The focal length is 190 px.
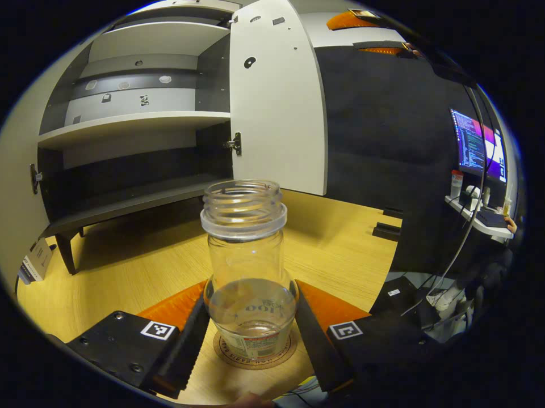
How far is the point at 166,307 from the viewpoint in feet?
0.275

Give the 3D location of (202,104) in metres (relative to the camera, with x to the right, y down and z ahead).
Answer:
(-0.229, -0.397, 0.508)

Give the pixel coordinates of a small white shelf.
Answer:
(494, 230)

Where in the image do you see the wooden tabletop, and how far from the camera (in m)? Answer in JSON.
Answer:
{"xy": [128, 272], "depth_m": 0.267}

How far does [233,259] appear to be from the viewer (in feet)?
0.297

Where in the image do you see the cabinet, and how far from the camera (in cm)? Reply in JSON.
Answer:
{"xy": [146, 119], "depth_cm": 25.5}

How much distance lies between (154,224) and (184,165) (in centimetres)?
25.6

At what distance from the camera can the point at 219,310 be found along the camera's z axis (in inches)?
3.73

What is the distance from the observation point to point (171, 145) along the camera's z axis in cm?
51.9

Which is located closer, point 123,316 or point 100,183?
point 123,316

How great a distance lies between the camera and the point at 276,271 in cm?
10.2

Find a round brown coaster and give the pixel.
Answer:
(254, 363)

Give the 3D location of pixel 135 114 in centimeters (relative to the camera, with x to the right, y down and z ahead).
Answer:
(-24.7, -19.6, 22.6)

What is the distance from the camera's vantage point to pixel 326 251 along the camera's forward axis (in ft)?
1.182

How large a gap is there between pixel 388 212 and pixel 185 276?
0.608m

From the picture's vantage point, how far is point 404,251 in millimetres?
1105

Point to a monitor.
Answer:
(474, 145)

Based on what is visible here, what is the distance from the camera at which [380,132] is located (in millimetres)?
1074

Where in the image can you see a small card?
(37, 260)

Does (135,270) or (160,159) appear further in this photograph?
(160,159)

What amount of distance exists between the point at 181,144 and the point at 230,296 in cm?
61.5

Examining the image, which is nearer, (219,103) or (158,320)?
(158,320)
